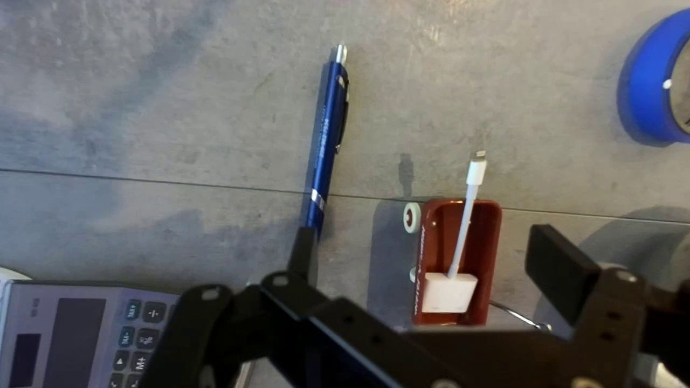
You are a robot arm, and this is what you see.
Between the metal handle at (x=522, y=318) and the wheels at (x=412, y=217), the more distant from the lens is the metal handle.
